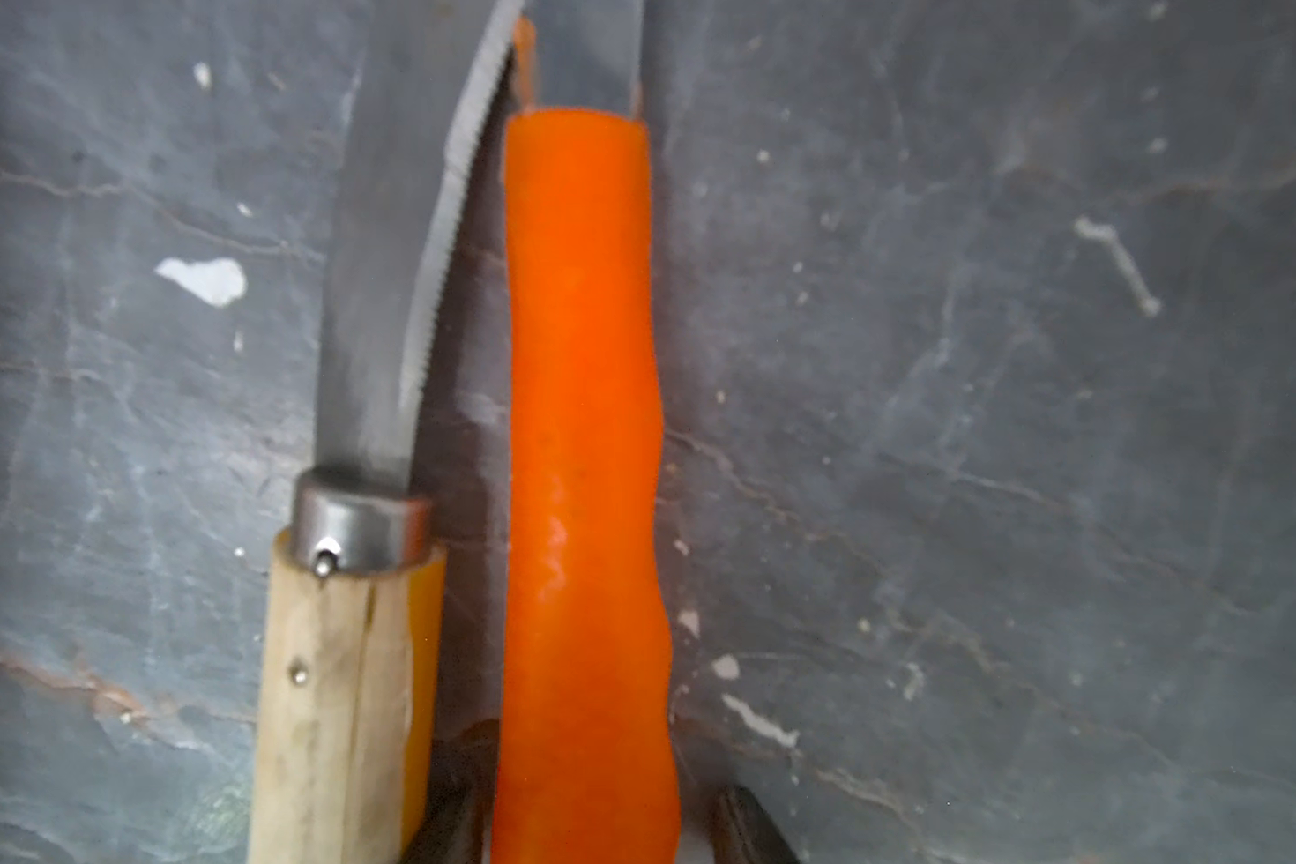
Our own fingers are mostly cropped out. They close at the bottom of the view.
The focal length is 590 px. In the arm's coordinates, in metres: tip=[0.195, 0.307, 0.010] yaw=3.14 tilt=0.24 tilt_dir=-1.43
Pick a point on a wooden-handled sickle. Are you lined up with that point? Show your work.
Wooden-handled sickle: at (335, 689)
Going straight down, the gripper lands at: (604, 822)
Offset right in the picture ≈ -0.032 m
Offset up in the picture ≈ 0.032 m
Picture right, in the arm's axes = (cos(yaw), sin(yaw)) = (cos(3.14), sin(3.14)) = (-1.000, 0.002)
Picture up, in the arm's axes = (-sin(yaw), cos(yaw)) = (-0.002, -1.000)
Move = offset right · picture right + offset up · picture up = -0.032 · (-1.000, 0.002) + 0.032 · (-0.002, -1.000) = (0.032, -0.032) m
New position = tip + move = (0.195, 0.307) + (0.032, -0.032) = (0.227, 0.275) m
Length of the move = √(0.032² + (-0.032)²) = 0.045 m
Lined up (within 0.02 m)? 0.045 ≥ 0.02, so no
